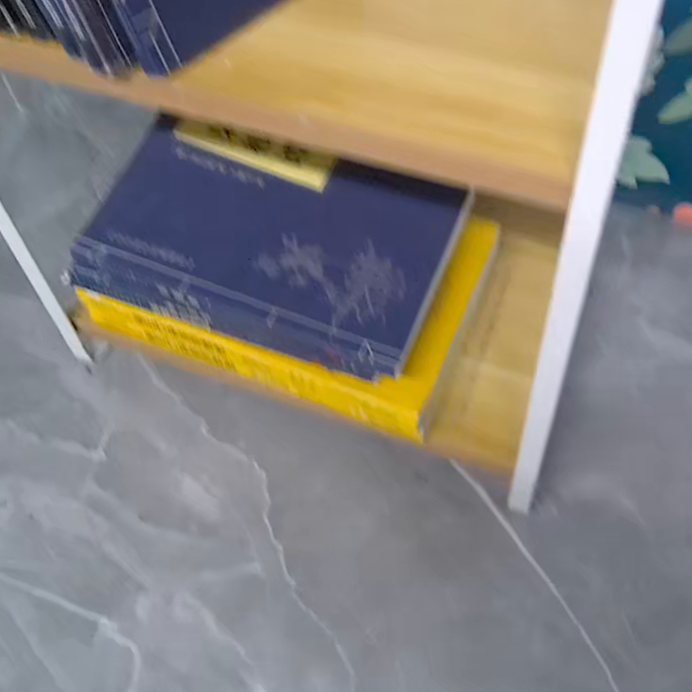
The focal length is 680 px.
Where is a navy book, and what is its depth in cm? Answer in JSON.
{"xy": [306, 270], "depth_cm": 35.6}
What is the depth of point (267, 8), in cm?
28.6
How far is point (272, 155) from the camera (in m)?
0.390
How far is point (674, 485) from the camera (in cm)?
39.6
